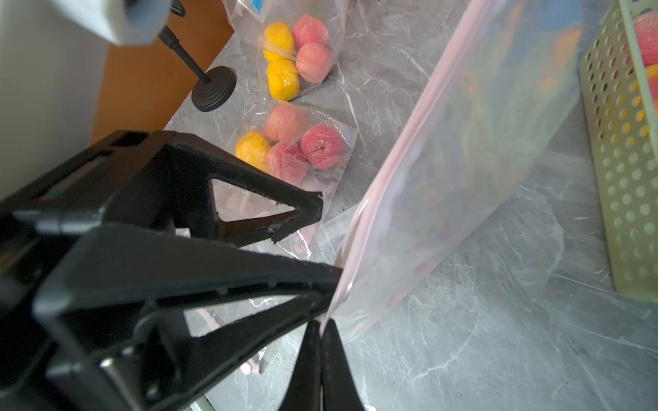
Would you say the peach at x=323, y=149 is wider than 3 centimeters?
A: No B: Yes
B
